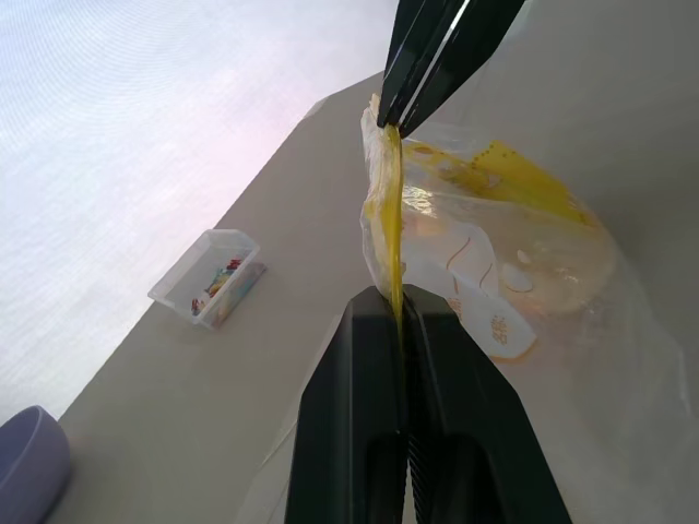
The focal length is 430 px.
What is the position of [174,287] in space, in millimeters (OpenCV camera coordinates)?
(-217, 29, 534)

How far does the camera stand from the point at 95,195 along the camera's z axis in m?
0.71

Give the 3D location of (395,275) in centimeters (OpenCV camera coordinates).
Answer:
(1.0, 0.2, 8.8)

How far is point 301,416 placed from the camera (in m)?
0.06

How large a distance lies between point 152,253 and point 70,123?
0.25 m

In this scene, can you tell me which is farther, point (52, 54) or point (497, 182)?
point (52, 54)

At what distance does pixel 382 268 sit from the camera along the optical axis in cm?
9.2

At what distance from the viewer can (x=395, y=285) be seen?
87 mm

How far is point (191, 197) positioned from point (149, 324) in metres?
0.35

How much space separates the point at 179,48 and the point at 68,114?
0.23 m

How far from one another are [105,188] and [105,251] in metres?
0.11

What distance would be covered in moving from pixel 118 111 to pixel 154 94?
72 millimetres

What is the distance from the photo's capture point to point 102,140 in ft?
2.34

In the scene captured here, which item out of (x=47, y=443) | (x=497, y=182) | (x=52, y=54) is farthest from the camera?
(x=52, y=54)

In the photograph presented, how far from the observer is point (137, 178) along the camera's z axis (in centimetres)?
75.6

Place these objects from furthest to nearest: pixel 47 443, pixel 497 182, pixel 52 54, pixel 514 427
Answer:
pixel 52 54, pixel 47 443, pixel 497 182, pixel 514 427

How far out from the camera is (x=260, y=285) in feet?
1.48

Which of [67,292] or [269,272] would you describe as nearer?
[269,272]

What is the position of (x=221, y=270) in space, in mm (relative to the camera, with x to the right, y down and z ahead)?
(-153, 7, 515)

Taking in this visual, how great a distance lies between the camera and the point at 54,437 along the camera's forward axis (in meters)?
0.40

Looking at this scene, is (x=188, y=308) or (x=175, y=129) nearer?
(x=188, y=308)

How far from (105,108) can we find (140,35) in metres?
0.15

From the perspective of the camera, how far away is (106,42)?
71.3cm
